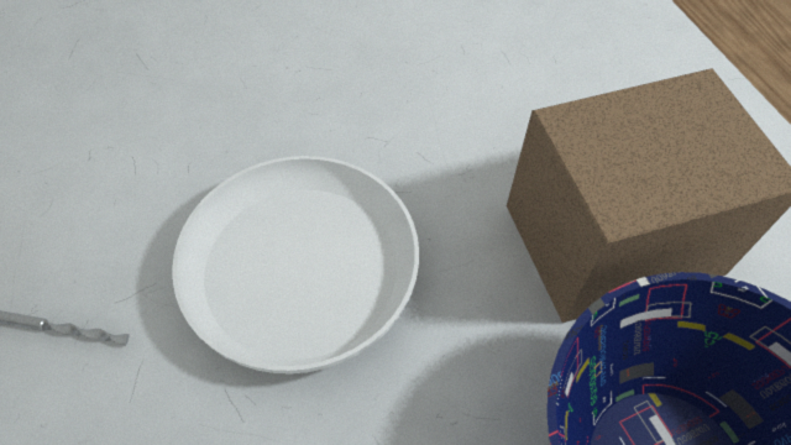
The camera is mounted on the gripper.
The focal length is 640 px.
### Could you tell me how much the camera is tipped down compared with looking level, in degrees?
58 degrees.

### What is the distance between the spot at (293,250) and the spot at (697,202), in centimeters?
18.9 cm.

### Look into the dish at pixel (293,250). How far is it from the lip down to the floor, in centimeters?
1.6 cm.

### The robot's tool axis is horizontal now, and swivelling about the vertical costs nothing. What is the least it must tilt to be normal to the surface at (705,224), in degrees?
0 degrees.

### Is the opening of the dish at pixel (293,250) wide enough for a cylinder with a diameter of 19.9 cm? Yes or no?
No.

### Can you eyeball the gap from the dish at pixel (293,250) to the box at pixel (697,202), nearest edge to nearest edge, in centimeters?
5.6 cm.

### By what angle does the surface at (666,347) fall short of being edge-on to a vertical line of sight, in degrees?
26 degrees.

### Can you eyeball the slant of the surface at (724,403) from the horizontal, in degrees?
62 degrees.

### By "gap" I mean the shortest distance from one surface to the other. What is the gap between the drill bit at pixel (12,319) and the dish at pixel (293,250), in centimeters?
3.0 cm.

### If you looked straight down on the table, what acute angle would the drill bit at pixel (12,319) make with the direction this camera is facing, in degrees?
80 degrees.

